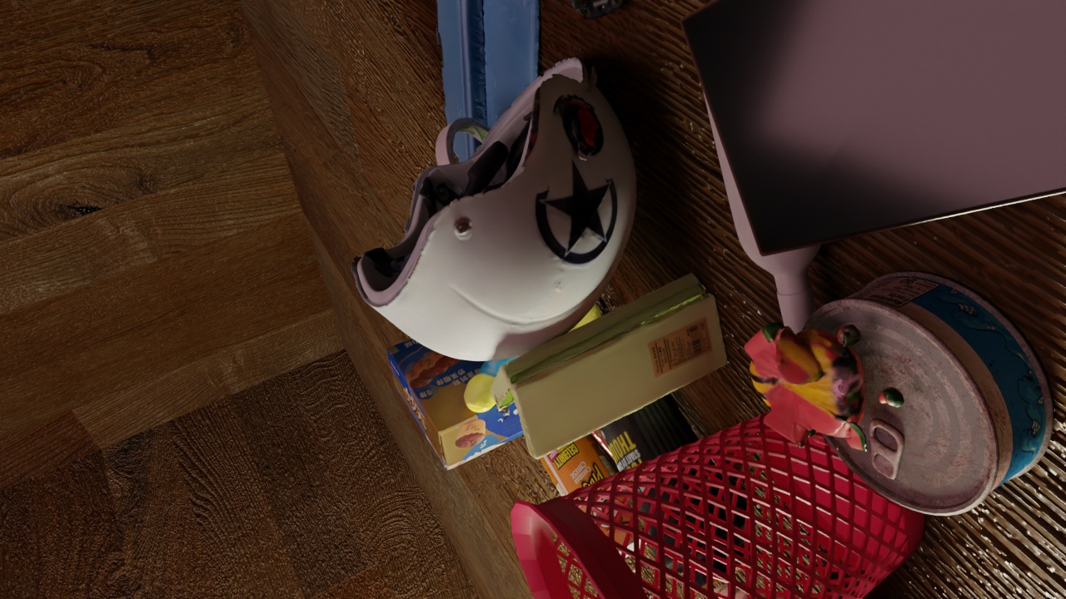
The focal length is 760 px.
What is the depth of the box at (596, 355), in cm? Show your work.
Endpoints: (501, 398), (711, 295)
Real span ~ 18.6 cm
Span in pixels = sqrt((711 - 501)**2 + (398 - 295)**2) = 234 px
Distance from the camera = focal length * real span / span in pixels = 760 * 18.6 / 234 = 60.4 cm
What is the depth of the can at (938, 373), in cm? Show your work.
Endpoints: (829, 439), (1050, 439)
Real span ~ 12.5 cm
Span in pixels = 1050 - 829 = 221 px
Distance from the camera = focal length * real span / span in pixels = 760 * 12.5 / 221 = 43.0 cm
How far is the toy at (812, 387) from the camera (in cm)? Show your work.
Endpoints: (801, 330), (801, 445)
Real span ~ 6.6 cm
Span in pixels = 445 - 330 = 115 px
Distance from the camera = focal length * real span / span in pixels = 760 * 6.6 / 115 = 43.6 cm
